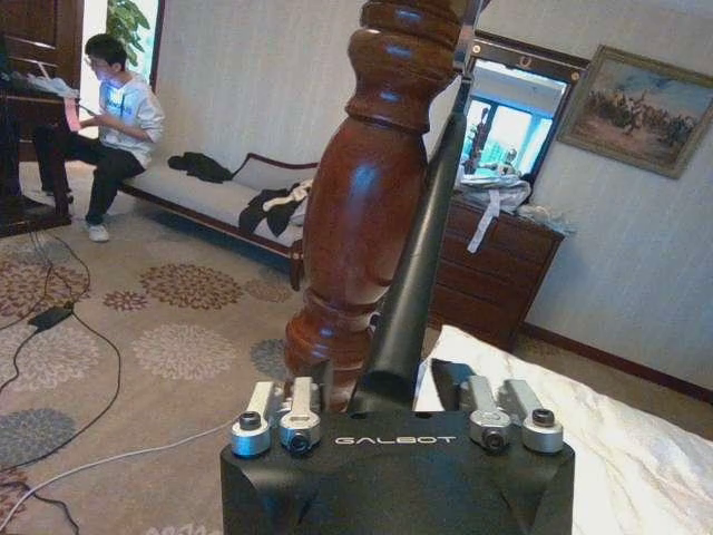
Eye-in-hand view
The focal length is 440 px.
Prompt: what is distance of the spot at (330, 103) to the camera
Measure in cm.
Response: About 326.9 centimeters.

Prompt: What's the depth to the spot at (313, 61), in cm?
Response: About 321.3 centimeters.

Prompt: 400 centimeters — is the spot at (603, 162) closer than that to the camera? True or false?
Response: True.

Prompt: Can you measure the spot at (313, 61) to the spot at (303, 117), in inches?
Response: About 15.7 inches.

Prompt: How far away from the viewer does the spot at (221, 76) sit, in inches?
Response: About 134.7 inches.

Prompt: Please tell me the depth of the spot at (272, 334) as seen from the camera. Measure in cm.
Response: About 237.9 centimeters.

